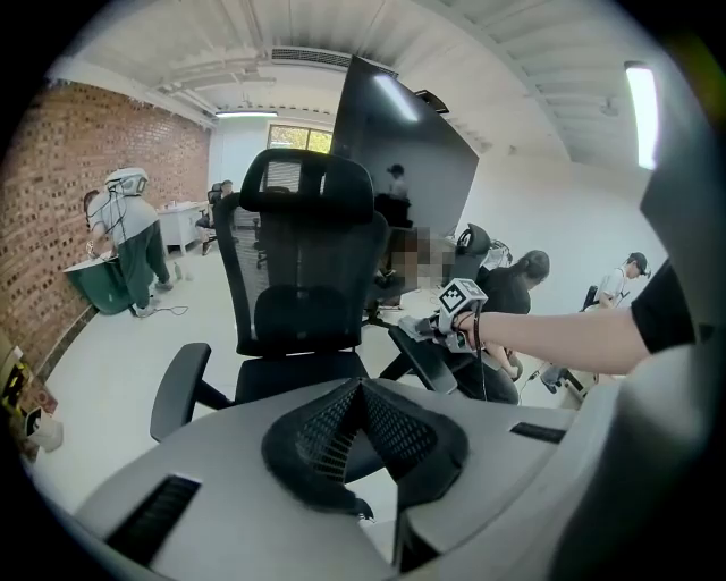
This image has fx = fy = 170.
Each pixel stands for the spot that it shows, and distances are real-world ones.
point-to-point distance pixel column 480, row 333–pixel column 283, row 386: 61.1 centimetres
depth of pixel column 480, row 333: 31.3 centimetres
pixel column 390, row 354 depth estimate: 141.4 centimetres
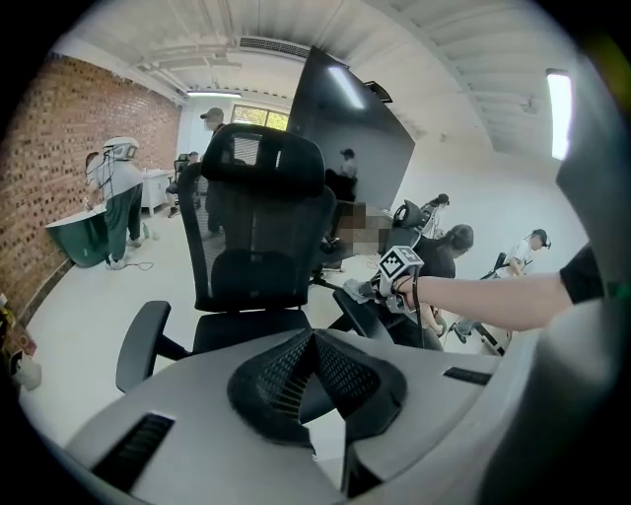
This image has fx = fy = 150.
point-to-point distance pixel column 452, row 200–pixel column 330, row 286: 311.1 centimetres
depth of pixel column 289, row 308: 66.4 centimetres
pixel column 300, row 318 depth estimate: 63.2 centimetres
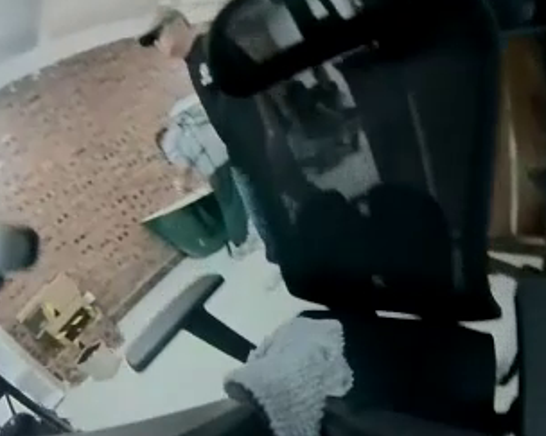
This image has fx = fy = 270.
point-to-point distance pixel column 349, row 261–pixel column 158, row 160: 300.1 centimetres
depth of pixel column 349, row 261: 55.0 centimetres
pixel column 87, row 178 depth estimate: 252.8 centimetres
